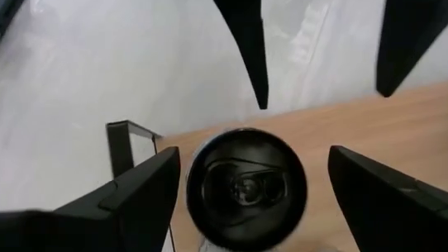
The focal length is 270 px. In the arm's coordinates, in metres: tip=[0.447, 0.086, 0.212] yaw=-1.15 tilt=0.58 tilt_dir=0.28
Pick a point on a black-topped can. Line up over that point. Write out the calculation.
Black-topped can: pixel (247, 185)
Spot straight below the gripper: (251, 165)
Error right in the picture ~ -0.002 m
Error up in the picture ~ -0.009 m
Picture right, in the arm's axes = (cos(yaw), sin(yaw)) = (cos(-1.15), sin(-1.15)) = (0.408, -0.913)
Picture up, in the arm's axes = (-sin(yaw), cos(yaw)) = (0.913, 0.408)
Move = error right * picture right + error up * picture up = -0.002 * (0.408, -0.913) + (-0.009) * (0.913, 0.408) = (-0.009, -0.002) m
Target = tip + move = (0.447, 0.086) + (-0.009, -0.002) = (0.438, 0.084) m
Distance to move = sqrt((-0.009)**2 + (-0.002)**2) = 0.009 m
Lined up already (within 0.02 m)? 0.009 < 0.02, so yes
